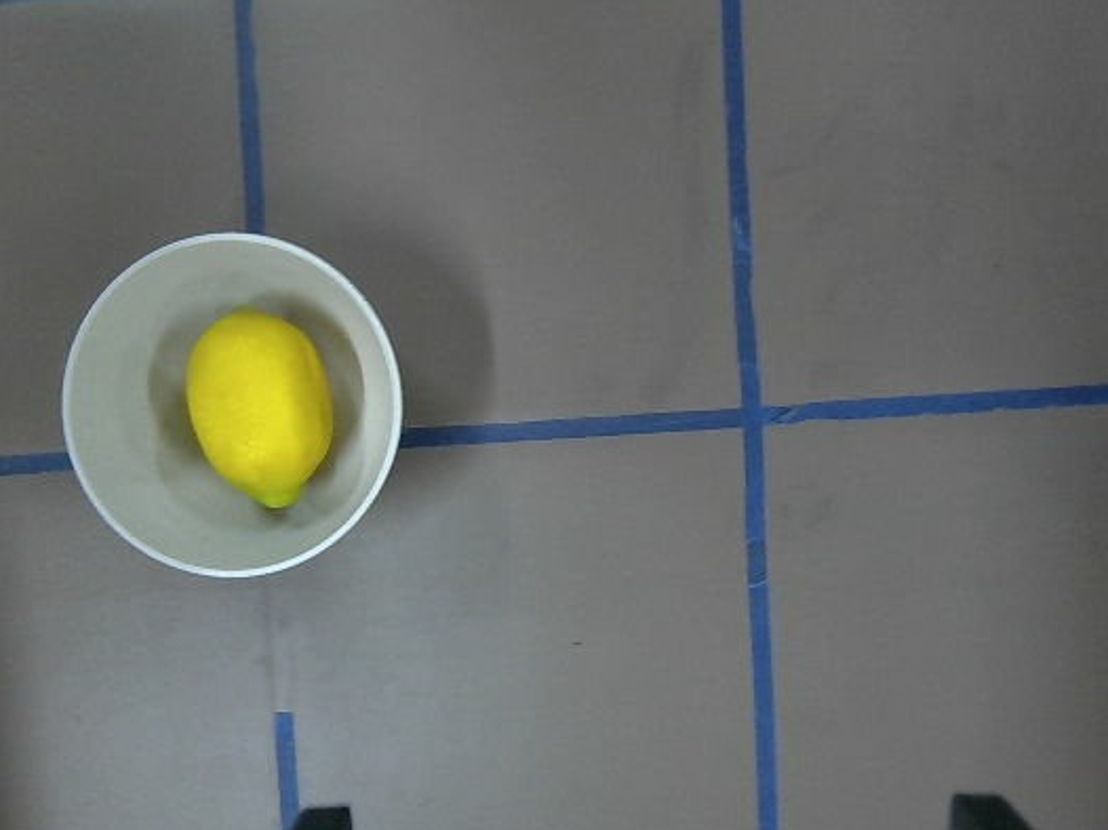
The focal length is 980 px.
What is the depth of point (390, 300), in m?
0.497
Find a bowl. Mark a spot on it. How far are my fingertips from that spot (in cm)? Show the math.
Where the fingertips would meet: pixel (645, 825), depth ≈ 16.0 cm
Bowl: pixel (144, 475), depth ≈ 46.8 cm
Forward = object depth − fingertip depth = 46.8 − 16.0 = 30.8 cm
Right of the fingertips ≈ -21.7 cm
Down from the fingertips ≈ -5.7 cm
Distance = √(forward² + right² + down²) = √(30.8² + (-21.7)² + (-5.7)²) = 38.1 cm
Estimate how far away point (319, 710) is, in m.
0.508
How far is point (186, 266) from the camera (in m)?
0.444
